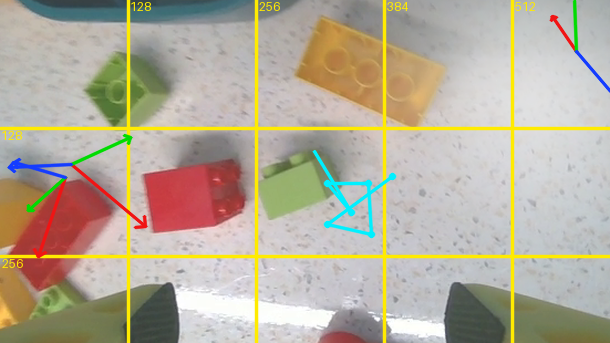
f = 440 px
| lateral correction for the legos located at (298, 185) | 0.5cm left |
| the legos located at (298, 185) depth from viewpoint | 20.1cm |
